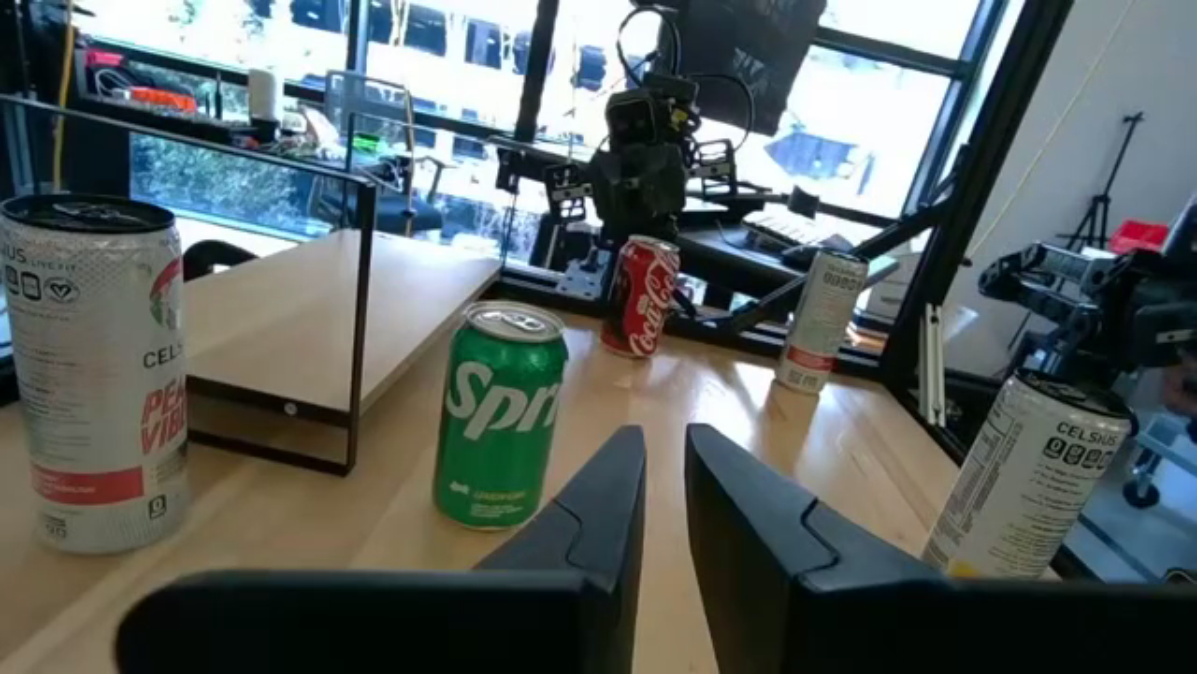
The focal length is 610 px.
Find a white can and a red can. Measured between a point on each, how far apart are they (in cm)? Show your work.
White can: pixel (1057, 427), depth ≈ 30.0 cm
Red can: pixel (649, 261), depth ≈ 61.8 cm
Gap across the image ≈ 22.0 cm
Depth gap = 61.8 - 30.0 = 31.8 cm
Straight-line distance = sqrt(gap across the image^2 + depth gap^2) = sqrt(22.0^2 + 31.8^2) = 38.7 cm
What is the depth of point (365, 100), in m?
2.913
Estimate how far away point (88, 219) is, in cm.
23.5
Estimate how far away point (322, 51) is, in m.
2.880
